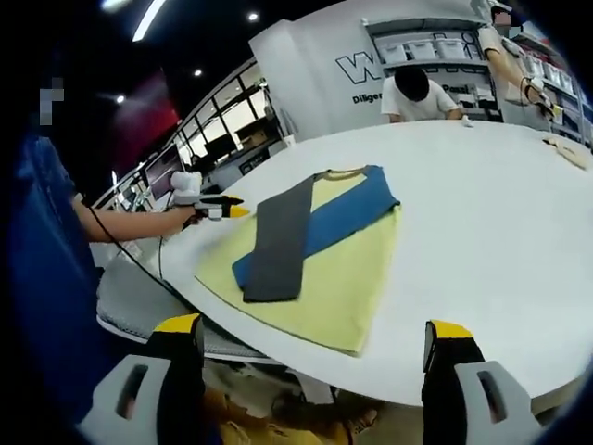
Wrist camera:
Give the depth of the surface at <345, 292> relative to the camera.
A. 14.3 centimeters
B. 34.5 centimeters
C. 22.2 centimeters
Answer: C
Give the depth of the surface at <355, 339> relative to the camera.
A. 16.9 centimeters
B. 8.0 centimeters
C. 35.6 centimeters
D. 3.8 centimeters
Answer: A
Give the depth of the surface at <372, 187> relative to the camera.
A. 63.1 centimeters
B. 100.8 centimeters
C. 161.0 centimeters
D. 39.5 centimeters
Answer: D
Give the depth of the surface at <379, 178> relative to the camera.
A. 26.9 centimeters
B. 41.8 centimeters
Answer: B
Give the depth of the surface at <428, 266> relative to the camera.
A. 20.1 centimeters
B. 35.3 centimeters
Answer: A
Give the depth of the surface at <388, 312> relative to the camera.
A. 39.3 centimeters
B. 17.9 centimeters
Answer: B
